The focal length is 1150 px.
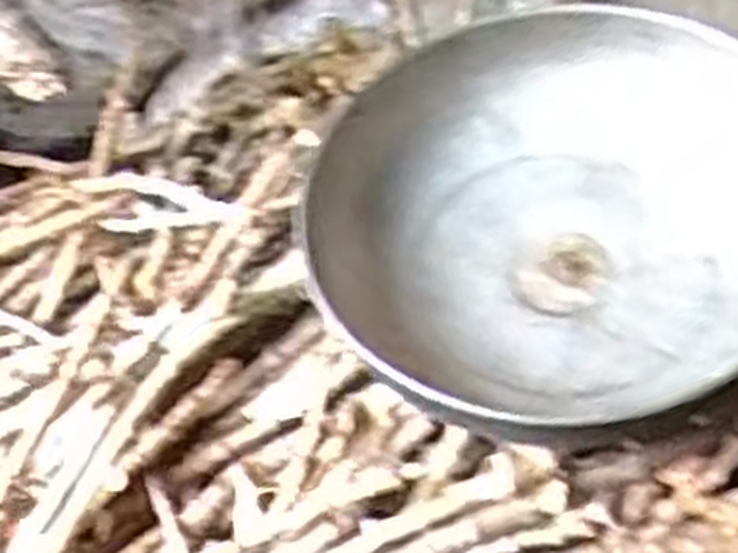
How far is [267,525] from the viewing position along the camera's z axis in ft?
2.452

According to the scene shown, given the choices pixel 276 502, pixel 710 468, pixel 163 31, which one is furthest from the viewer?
pixel 163 31

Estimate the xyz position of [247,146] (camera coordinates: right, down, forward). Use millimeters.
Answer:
(-109, -117, 1038)

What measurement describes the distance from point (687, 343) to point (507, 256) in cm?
14.5

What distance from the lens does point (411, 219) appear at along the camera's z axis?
0.800 meters

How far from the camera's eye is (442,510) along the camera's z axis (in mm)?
706

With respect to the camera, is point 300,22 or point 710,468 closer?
point 710,468

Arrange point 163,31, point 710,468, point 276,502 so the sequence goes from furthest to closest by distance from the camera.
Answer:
point 163,31
point 276,502
point 710,468

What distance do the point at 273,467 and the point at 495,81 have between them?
31.8cm

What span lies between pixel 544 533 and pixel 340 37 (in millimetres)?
570

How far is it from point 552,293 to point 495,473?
0.131 meters

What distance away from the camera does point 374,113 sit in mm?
817

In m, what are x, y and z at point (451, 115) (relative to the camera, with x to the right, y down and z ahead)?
(0.060, -0.117, 0.833)

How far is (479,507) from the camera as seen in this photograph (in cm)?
69.1

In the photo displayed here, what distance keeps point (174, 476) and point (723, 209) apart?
16.12 inches

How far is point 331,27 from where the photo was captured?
1.089m

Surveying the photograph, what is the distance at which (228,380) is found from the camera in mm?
820

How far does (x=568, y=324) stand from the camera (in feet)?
2.459

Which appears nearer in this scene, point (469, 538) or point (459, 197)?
point (469, 538)

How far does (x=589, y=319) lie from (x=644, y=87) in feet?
0.581

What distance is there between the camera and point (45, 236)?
3.145 ft

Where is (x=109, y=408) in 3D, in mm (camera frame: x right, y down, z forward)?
(-172, 87, 773)

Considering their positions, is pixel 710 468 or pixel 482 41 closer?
pixel 710 468
